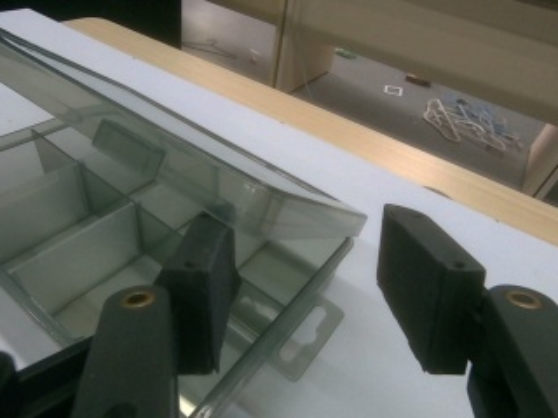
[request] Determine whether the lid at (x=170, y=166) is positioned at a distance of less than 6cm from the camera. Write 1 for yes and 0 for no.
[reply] 0
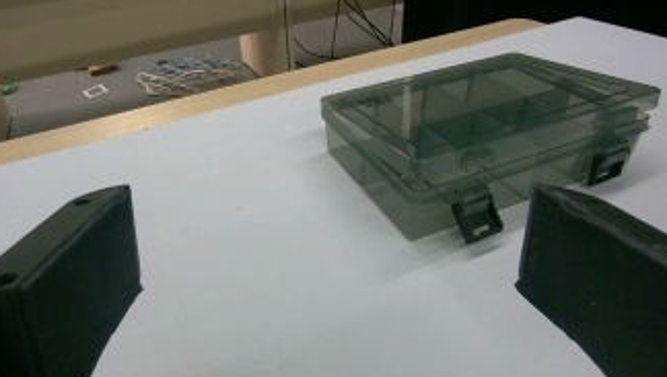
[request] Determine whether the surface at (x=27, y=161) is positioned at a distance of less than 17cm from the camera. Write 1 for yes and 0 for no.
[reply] 0
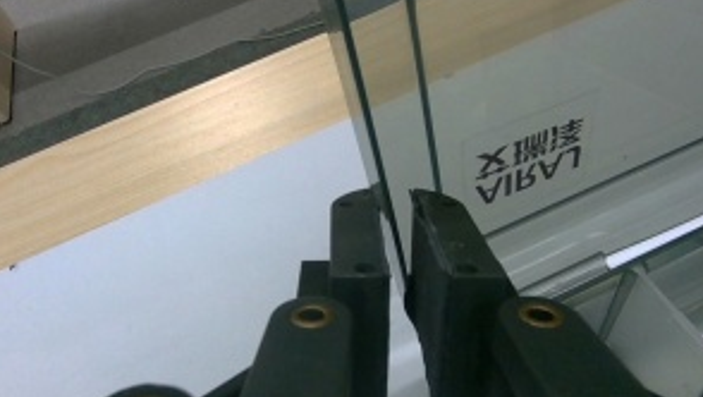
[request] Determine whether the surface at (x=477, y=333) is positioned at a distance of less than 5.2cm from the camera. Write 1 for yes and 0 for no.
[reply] 0
